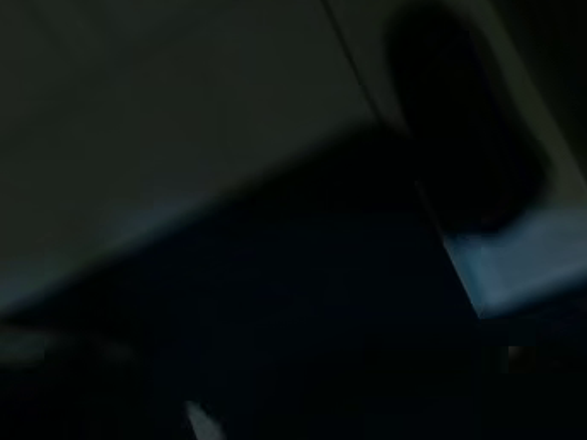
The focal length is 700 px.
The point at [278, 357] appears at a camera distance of 24 in.
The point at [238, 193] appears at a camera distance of 25 in.
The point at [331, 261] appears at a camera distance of 24 in.
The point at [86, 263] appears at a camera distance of 26 in.
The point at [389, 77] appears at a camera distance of 24 in.
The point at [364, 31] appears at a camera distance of 25 in.
